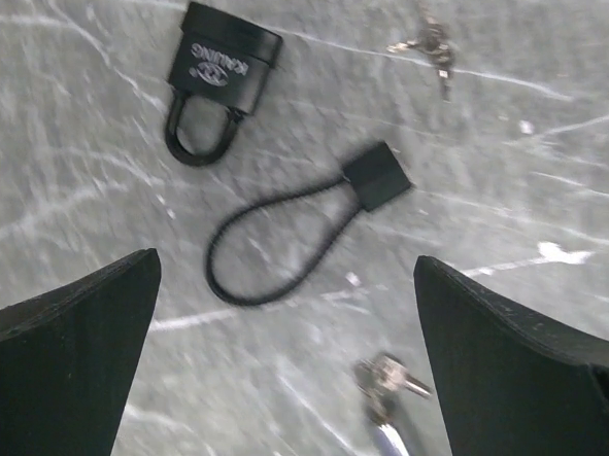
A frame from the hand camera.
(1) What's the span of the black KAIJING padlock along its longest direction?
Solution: 0.088 metres
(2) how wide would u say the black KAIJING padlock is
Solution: 0.051 metres
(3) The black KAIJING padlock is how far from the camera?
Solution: 0.247 metres
